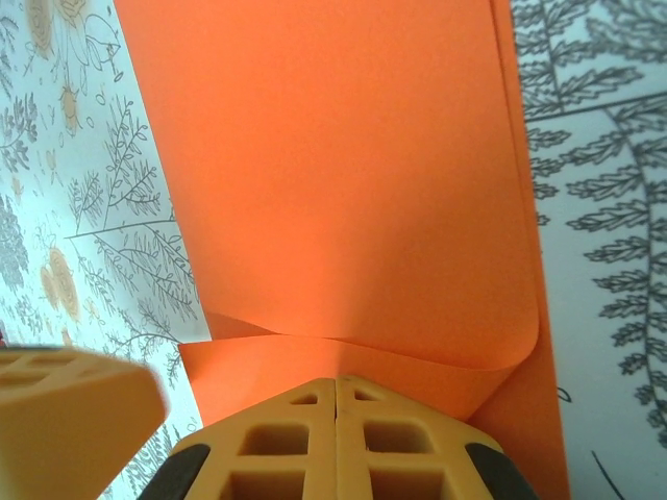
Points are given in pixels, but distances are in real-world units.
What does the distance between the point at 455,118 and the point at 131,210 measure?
0.420 feet

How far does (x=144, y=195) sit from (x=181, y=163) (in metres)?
0.031

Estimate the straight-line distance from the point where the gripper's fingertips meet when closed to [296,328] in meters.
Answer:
0.019

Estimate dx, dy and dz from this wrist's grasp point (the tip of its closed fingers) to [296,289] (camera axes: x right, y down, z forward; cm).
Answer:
(-0.9, -2.5, 0.2)

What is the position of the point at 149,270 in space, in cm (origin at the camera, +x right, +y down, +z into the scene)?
(-6.9, 0.8, 15.2)

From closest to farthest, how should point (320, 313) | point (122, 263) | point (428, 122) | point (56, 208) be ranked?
1. point (428, 122)
2. point (320, 313)
3. point (122, 263)
4. point (56, 208)

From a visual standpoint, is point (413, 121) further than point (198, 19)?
No

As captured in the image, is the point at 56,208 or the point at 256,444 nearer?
the point at 256,444

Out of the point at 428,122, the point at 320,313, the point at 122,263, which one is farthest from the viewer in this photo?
the point at 122,263

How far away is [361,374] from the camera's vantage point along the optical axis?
0.288 ft

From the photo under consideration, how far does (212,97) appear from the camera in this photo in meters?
0.100

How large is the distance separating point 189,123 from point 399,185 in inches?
2.67

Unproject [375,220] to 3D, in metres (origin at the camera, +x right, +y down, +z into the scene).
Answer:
(0.008, -0.005, 0.075)

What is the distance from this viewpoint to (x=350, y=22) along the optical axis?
6.8 centimetres

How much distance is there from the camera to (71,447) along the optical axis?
8.6 centimetres

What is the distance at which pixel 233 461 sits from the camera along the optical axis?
2.36 inches

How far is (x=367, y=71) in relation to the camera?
69mm

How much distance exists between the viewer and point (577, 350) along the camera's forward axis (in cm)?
5.8

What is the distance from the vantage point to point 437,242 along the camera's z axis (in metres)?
0.068

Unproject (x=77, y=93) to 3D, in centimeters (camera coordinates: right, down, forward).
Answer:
(-9.9, -6.0, 15.7)

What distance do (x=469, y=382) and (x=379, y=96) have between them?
0.166 ft

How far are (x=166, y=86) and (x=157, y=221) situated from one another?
1.76 inches

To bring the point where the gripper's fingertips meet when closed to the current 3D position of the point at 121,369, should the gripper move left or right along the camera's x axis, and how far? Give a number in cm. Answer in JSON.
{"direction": "left", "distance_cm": 5.5}

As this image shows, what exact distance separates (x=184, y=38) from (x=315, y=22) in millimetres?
46

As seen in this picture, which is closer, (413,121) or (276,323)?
(413,121)

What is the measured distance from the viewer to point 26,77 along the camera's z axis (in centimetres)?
19.3

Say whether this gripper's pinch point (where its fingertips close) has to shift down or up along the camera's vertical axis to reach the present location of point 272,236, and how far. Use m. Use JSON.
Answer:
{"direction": "up", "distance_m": 0.037}
